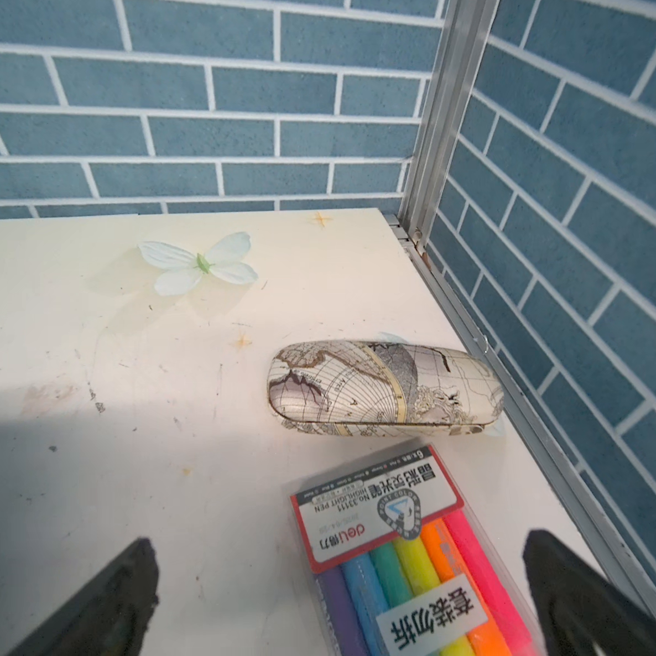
From the wrist cam's point of view, where is the highlighter pack at (417,592) relative to the gripper's aim, horizontally and vertically?

Right 0.041 m, down 0.099 m

Quick one: depth of the patterned case at (343,387)?

0.227 m

how far left or right do the fingers have to go to be in line with the patterned case at (343,387)

Right 0.005 m

